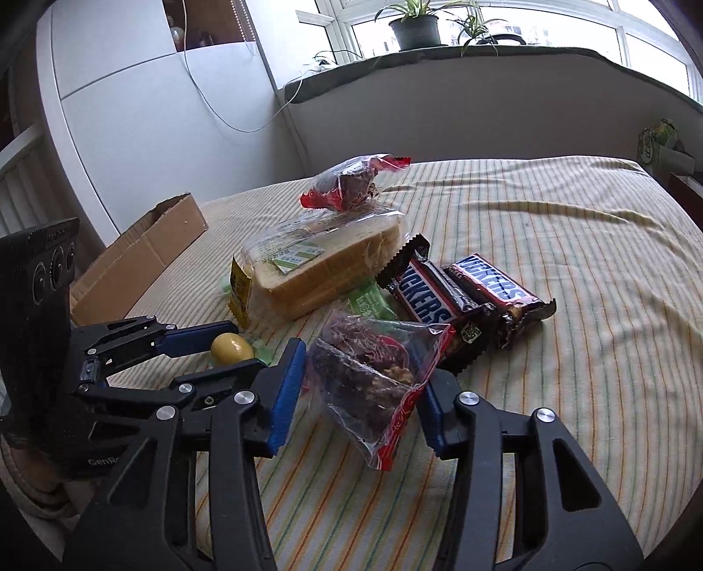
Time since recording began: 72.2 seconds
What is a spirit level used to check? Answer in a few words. Whether a surface is level
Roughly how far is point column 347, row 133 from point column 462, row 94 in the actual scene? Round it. about 14 in
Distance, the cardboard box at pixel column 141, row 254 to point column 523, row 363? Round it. about 16 in
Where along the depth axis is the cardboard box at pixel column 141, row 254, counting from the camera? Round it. about 11 in
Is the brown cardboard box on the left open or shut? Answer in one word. Open
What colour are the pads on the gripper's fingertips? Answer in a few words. Blue
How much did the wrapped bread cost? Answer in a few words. Can't tell from the photo
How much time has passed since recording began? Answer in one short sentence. 72.2 seconds have passed since recording began.
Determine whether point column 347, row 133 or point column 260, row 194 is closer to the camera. point column 260, row 194
